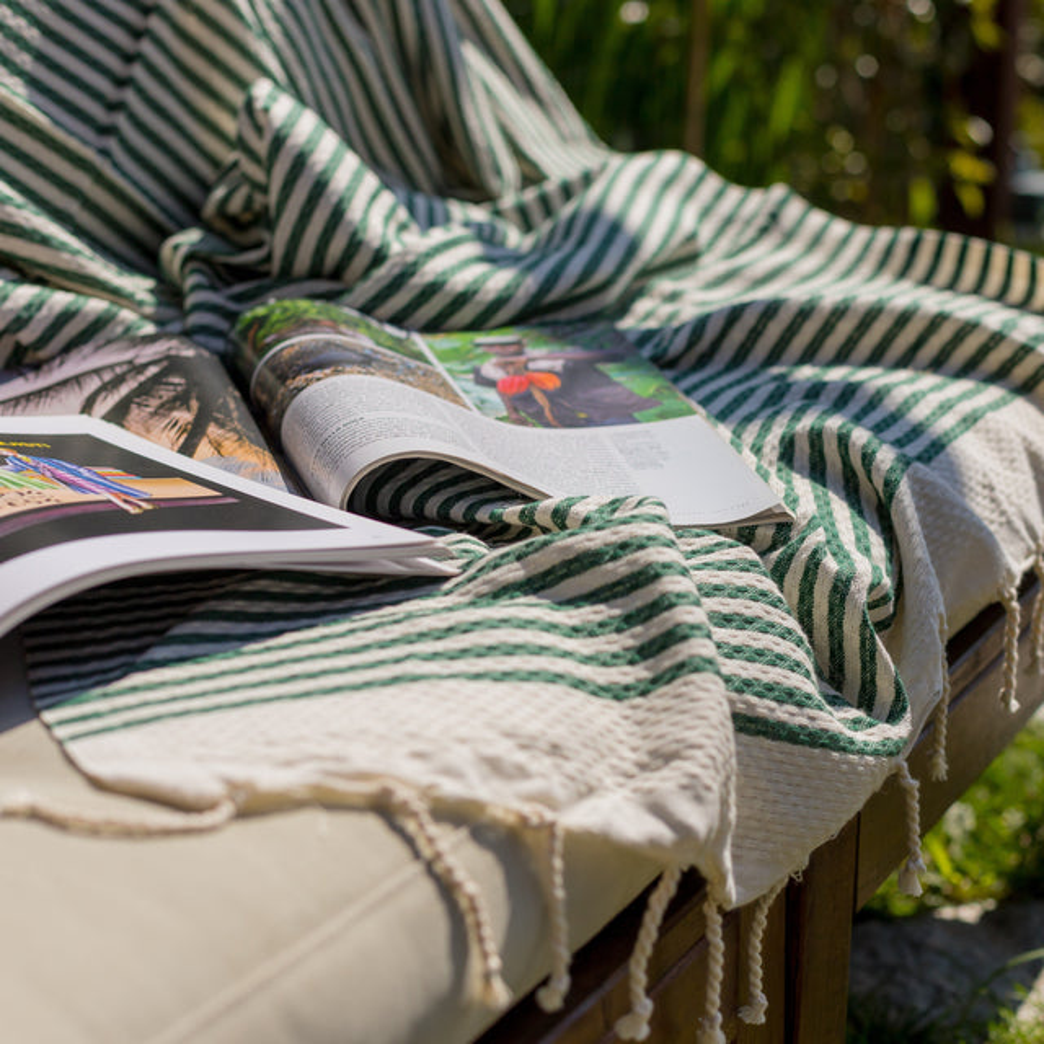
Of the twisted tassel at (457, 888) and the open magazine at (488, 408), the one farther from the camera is the open magazine.
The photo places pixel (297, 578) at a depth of 83.3cm.
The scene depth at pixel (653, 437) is 103.8cm.
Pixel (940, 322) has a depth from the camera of 120.4cm.
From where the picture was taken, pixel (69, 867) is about 64.8cm away.
